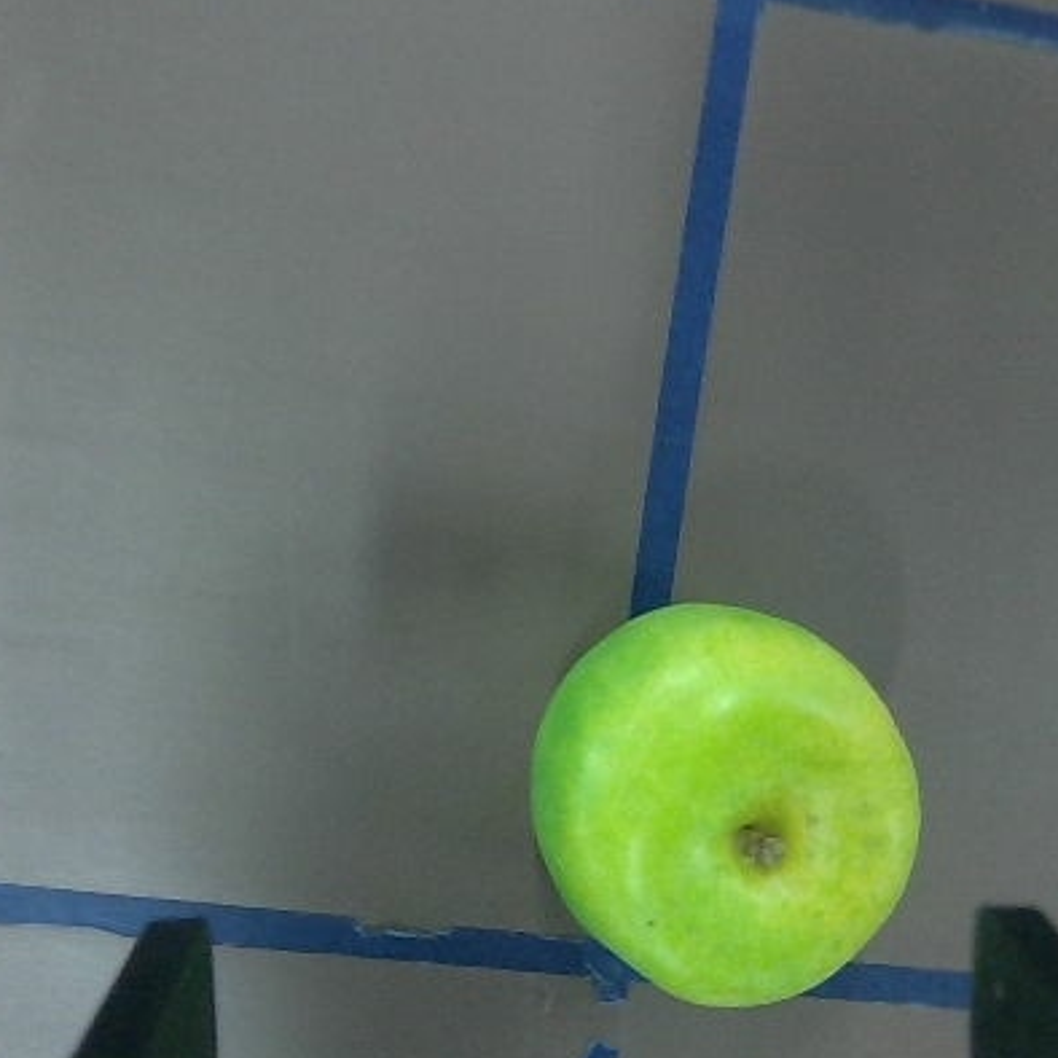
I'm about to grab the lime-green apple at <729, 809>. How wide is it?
79 millimeters.
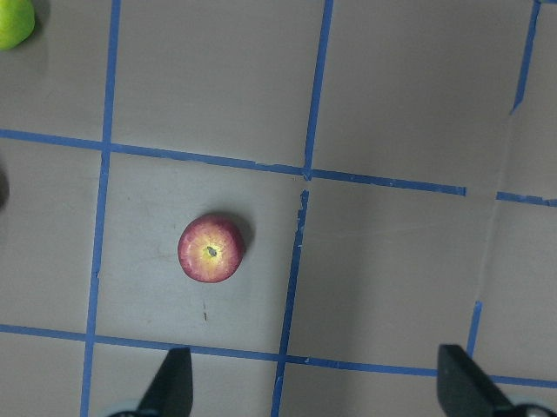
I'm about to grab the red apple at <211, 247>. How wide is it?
71 millimeters.
